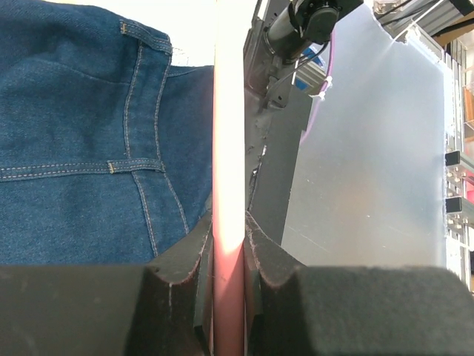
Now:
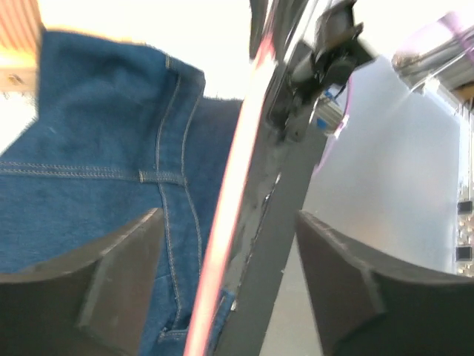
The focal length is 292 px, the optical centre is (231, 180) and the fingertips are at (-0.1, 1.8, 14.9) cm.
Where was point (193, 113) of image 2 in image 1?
[163, 87]
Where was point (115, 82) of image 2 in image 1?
[60, 57]
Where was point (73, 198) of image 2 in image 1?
[31, 203]
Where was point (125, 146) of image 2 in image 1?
[86, 134]
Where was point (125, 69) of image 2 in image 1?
[70, 39]
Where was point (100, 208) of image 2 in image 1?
[65, 211]
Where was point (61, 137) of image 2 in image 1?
[3, 133]
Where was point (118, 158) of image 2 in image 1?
[80, 149]
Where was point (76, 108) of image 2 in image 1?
[16, 95]
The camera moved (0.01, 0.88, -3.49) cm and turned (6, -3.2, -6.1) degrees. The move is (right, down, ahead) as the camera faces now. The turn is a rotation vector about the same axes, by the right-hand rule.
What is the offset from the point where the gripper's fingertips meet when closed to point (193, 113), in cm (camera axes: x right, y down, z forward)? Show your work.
Same point in image 1: (163, 87)
Lens distortion: small
Corrected for the turn = (163, 87) rotated by (-6, 3.2, 6.1) degrees = (190, 115)
Parallax in x = 190 - 193 = -3 px, too small to triangulate
Depth ≈ 35.9 cm
Right of the camera = (x - centre x) × depth / focal length = (193 - 231) × 35.9 / 292 = -4.7 cm
Down from the camera = (y - centre y) × depth / focal length = (113 - 180) × 35.9 / 292 = -8.2 cm
From the fingertips = (right, down, depth) - fingertips = (-4.7, -8.2, 35.9) - (-0.1, 1.8, 14.9) = (-4.6, -10.0, 21.0) cm
Between the fingers? no
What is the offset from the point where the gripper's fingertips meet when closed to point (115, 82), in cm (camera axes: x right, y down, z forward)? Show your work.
Same point in image 1: (60, 57)
Lens distortion: small, but the point shifts too little to triangulate reliably
Depth ≈ 27.7 cm
Right of the camera = (x - centre x) × depth / focal length = (115 - 231) × 27.7 / 292 = -11.0 cm
Down from the camera = (y - centre y) × depth / focal length = (82 - 180) × 27.7 / 292 = -9.3 cm
From the fingertips = (right, down, depth) - fingertips = (-11.0, -9.3, 27.7) - (-0.1, 1.8, 14.9) = (-10.9, -11.1, 12.8) cm
Between the fingers? no
